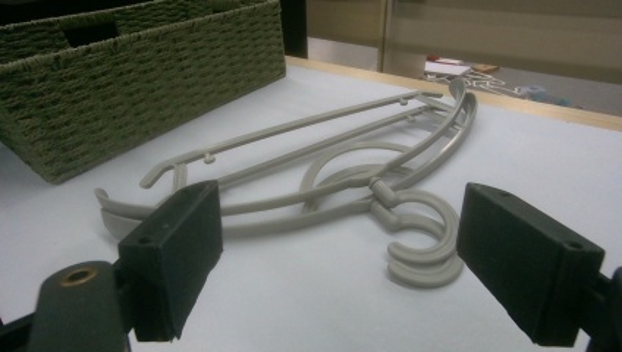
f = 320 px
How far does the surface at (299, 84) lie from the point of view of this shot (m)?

0.512 meters

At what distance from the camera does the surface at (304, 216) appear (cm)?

26.0 centimeters

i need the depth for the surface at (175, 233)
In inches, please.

2.8 inches

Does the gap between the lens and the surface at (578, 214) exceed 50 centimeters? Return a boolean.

False

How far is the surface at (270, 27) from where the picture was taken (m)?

0.481 meters

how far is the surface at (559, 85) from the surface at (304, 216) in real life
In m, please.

2.084 meters

